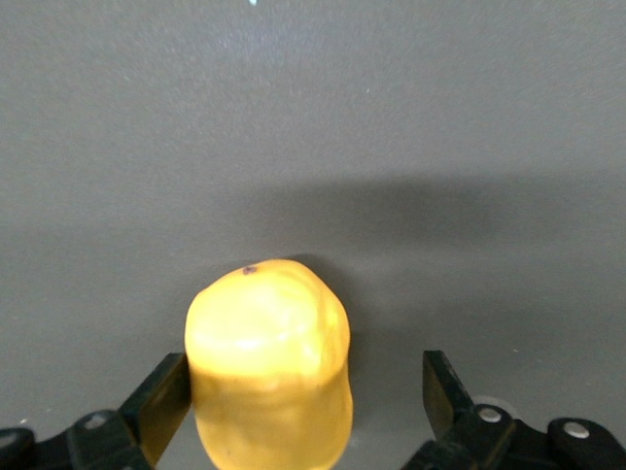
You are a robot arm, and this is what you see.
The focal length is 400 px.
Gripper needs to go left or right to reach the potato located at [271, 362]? Left.
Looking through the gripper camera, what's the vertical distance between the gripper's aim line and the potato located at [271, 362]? Up: 0.020 meters.
